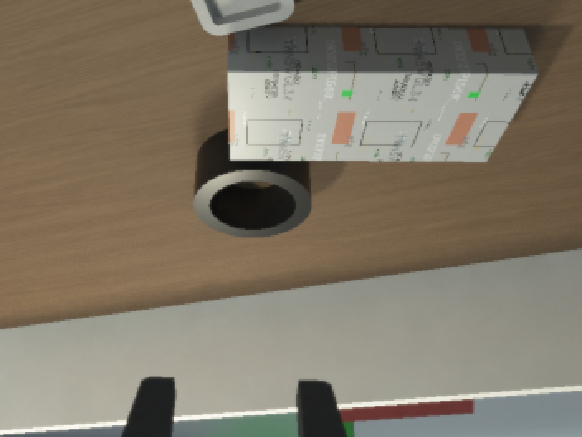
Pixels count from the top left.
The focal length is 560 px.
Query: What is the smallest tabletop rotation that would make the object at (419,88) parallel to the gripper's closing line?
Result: 1°.
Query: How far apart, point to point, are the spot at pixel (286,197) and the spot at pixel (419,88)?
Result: 17.6 cm.
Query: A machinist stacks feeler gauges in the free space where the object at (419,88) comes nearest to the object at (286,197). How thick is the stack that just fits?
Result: 0.8 cm.
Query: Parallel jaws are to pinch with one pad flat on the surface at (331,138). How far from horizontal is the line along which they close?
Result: 90°.
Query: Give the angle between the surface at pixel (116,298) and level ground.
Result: 0°.
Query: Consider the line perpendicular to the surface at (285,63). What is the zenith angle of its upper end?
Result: 88°.
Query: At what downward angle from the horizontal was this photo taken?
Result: 33°.
